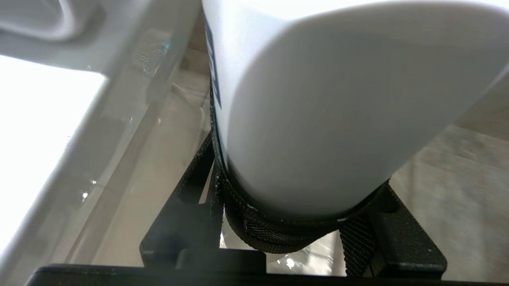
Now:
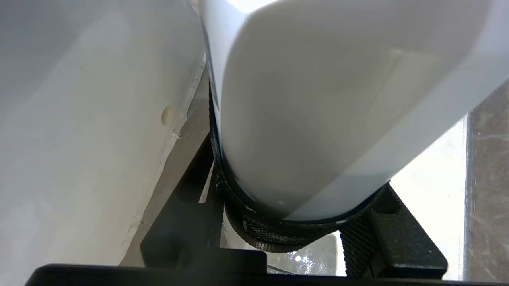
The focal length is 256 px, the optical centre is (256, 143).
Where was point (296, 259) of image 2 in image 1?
hidden
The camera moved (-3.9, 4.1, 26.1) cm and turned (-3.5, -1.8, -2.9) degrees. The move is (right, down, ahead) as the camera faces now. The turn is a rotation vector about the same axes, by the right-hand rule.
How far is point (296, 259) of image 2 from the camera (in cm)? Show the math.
Match in image 1: hidden, so can't triangulate
Depth by eye ≈ 23.1 cm
